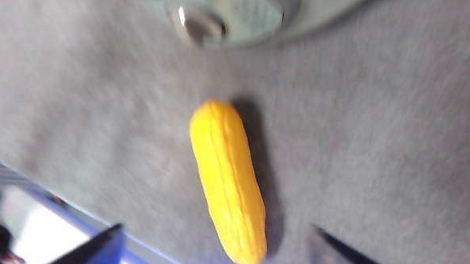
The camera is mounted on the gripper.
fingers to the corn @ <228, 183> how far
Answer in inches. Roughly 5.8 in.
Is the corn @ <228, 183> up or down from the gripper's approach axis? Down.
